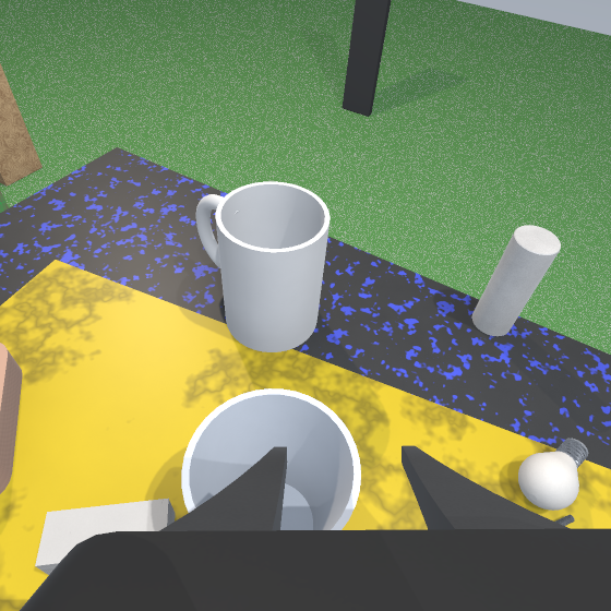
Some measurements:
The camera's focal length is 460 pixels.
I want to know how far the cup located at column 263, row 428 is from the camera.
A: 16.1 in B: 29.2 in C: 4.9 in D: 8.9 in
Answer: D
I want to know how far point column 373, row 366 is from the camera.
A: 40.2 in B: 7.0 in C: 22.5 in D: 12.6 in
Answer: D
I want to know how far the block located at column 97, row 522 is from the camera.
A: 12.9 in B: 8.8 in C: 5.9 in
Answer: B
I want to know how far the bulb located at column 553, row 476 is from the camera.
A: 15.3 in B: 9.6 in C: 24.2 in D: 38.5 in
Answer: B
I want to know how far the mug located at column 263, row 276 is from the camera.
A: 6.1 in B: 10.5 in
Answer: B
